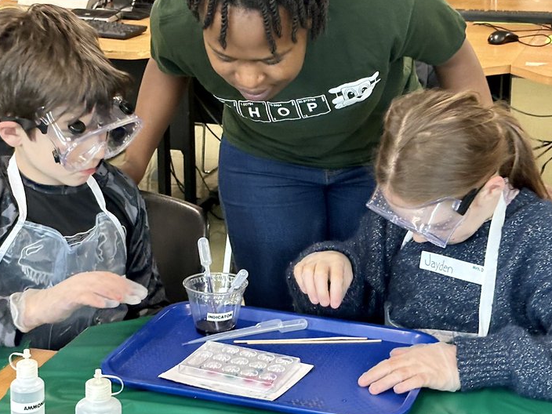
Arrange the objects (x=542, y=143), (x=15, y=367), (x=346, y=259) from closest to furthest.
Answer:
(x=15, y=367)
(x=346, y=259)
(x=542, y=143)

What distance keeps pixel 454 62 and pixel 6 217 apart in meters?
0.80

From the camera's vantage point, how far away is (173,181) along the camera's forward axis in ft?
13.9

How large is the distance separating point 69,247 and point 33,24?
0.35 m

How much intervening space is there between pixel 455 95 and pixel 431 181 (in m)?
0.18

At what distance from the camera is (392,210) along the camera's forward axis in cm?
142

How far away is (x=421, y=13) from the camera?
1685 millimetres

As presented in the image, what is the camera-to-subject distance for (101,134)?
1.54 metres

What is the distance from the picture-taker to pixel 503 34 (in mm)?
3294

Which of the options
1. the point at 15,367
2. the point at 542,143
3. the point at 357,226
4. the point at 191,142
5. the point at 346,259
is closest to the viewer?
the point at 15,367

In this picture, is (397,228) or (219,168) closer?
(397,228)

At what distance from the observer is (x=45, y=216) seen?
1636 mm

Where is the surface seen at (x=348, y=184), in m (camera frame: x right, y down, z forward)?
(0.13, -0.04, 1.87)

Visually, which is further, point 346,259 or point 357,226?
point 357,226

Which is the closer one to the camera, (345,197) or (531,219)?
(531,219)

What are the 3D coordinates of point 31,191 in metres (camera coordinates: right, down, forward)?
(-0.38, -0.02, 1.63)

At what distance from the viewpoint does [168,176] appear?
11.9 ft

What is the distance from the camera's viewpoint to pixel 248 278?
1965 millimetres

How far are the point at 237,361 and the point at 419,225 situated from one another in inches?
12.2

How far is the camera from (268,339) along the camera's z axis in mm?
1438

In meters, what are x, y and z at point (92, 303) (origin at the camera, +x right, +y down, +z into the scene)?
(-0.24, 0.12, 1.35)

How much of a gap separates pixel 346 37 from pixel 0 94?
54 cm

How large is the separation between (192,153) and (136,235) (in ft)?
6.12
